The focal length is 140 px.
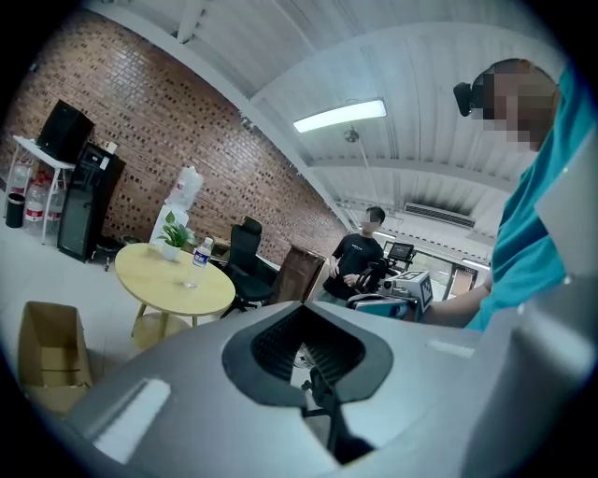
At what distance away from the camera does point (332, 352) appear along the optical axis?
2.60 inches

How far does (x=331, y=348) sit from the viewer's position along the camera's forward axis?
0.222ft

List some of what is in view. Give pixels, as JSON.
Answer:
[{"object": "round yellow table", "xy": [154, 279]}, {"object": "clear water bottle", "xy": [198, 251]}, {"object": "open cardboard box", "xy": [52, 351]}]
